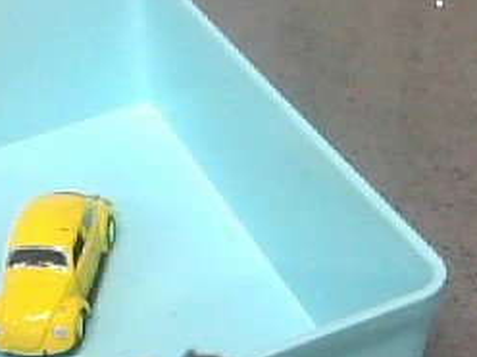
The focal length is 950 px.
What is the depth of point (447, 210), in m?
0.500
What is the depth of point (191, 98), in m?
0.520
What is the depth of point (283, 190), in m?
0.434
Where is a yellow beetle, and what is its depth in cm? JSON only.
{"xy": [60, 240], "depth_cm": 45.4}
